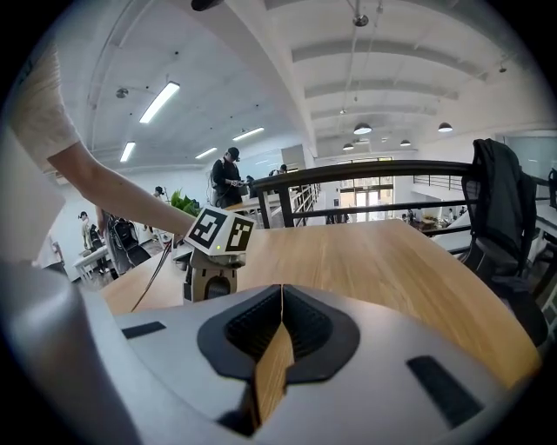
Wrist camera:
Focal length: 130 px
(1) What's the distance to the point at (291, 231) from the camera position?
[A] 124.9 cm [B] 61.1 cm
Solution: [B]
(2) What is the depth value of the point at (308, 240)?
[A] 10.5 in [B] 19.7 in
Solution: [B]
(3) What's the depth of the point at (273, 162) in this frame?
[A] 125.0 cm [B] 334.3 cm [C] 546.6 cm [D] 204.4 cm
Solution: [C]
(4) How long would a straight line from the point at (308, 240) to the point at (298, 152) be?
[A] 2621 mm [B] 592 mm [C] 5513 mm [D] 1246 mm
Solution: [C]
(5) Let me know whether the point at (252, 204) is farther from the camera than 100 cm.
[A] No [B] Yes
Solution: [B]
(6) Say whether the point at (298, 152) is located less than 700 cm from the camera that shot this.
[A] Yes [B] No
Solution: [A]
